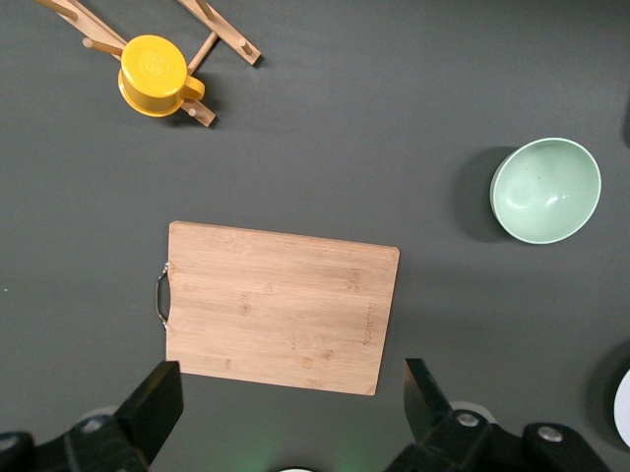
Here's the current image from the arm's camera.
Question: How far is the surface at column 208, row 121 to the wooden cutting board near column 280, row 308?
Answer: 283 mm

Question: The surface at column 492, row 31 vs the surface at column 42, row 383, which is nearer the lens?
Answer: the surface at column 492, row 31

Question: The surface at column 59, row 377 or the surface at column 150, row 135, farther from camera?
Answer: the surface at column 59, row 377

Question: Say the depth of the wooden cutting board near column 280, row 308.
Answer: 570 mm

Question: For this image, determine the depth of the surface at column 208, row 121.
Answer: 511 mm

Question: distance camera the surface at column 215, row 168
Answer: 540 mm

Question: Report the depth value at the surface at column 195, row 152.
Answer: 536 mm

